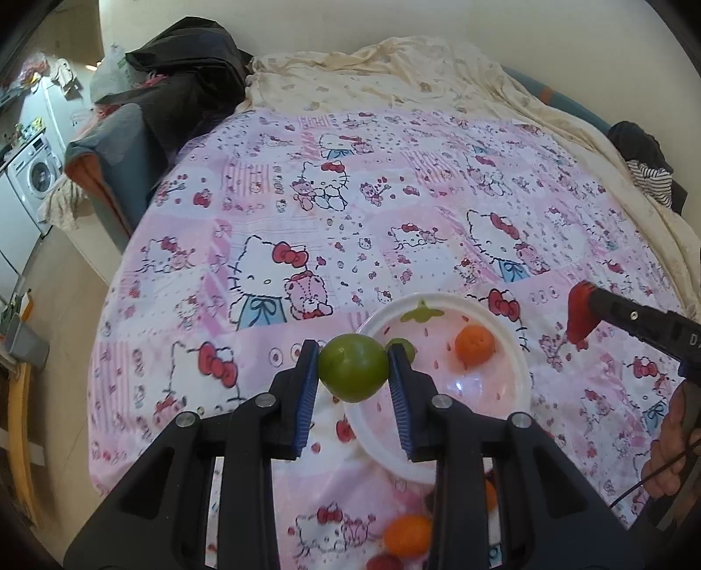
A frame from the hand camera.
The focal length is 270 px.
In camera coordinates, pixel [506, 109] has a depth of 77.5 centimetres.
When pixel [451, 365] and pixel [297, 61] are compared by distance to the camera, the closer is pixel [451, 365].
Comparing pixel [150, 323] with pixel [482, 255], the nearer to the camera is pixel [150, 323].
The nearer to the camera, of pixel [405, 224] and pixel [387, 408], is pixel [387, 408].
